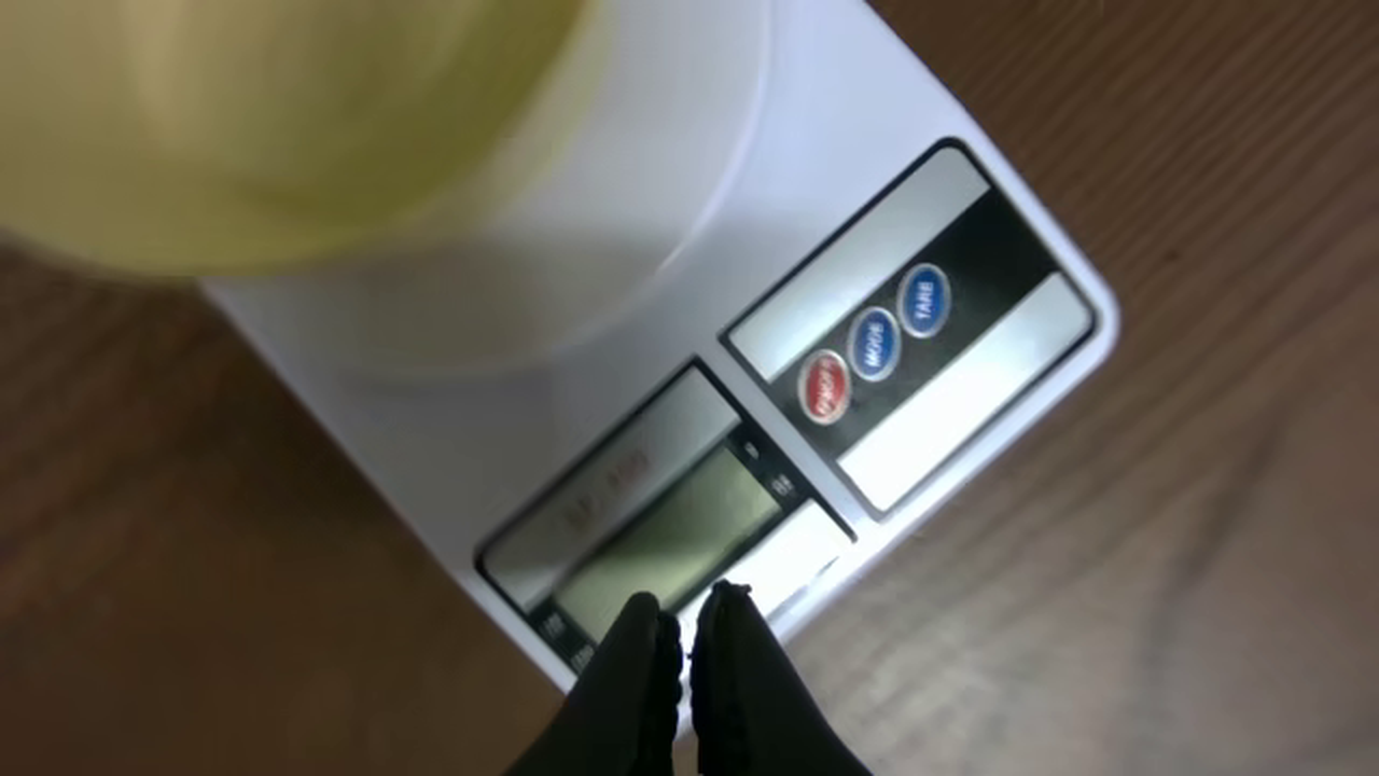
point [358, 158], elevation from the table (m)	0.044
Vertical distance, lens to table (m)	0.173
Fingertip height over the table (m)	0.077
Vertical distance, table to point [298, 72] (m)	0.044
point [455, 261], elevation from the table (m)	0.037
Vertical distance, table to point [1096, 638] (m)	0.000
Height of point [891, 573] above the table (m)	0.000
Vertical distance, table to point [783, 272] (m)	0.021
